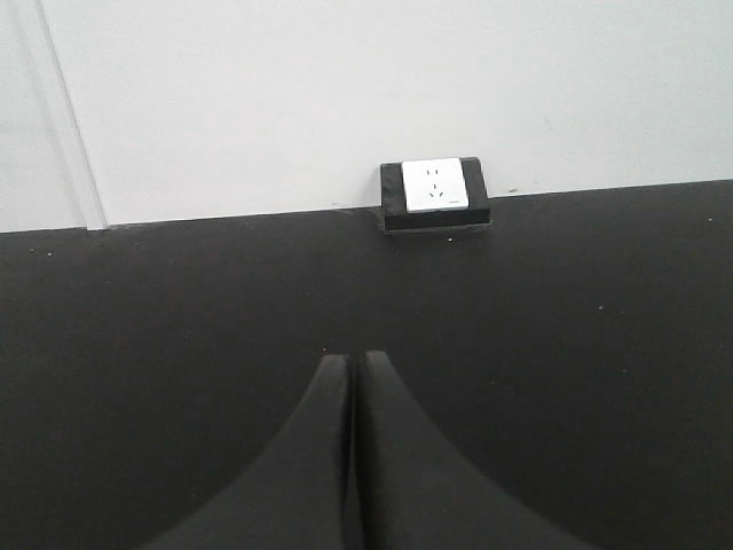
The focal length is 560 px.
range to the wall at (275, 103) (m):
0.780
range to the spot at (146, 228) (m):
0.833
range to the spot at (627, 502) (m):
0.388
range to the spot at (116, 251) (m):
0.773
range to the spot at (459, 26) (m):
0.739
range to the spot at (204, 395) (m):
0.509
